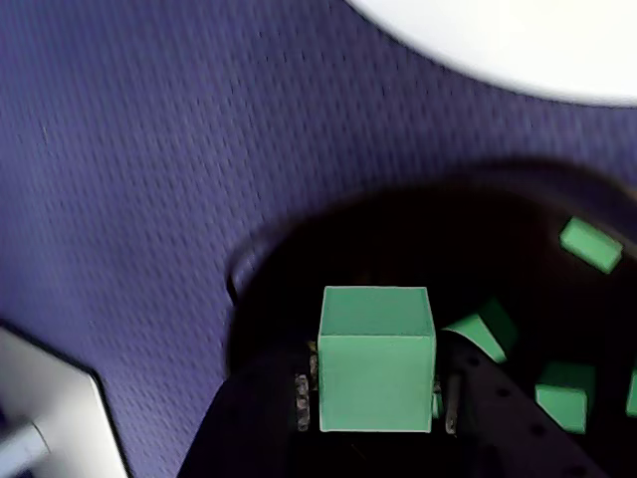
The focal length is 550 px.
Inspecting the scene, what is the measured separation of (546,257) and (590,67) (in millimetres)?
81

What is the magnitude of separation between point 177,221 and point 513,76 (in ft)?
0.626

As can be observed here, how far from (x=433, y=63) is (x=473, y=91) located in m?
0.019

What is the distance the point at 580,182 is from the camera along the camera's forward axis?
7.61 inches

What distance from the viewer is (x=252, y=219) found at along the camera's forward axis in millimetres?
263

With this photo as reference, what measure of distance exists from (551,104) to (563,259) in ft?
0.206

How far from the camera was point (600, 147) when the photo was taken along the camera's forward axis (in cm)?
19.1

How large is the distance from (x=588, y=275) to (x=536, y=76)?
84 mm

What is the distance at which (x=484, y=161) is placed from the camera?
213 mm

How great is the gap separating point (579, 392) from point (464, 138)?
0.375 feet

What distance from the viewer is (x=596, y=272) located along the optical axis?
0.666ft

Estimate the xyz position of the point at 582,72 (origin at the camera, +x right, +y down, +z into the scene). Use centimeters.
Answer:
(8.0, -5.8, 17.1)

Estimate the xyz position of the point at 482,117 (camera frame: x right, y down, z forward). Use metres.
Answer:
(0.049, -0.047, 0.207)

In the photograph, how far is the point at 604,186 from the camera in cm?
19.2

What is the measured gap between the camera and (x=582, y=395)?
0.197m

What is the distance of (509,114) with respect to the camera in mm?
202

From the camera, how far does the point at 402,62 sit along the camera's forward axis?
0.211 m

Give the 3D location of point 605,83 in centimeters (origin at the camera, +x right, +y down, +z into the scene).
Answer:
(8.8, -5.4, 16.9)
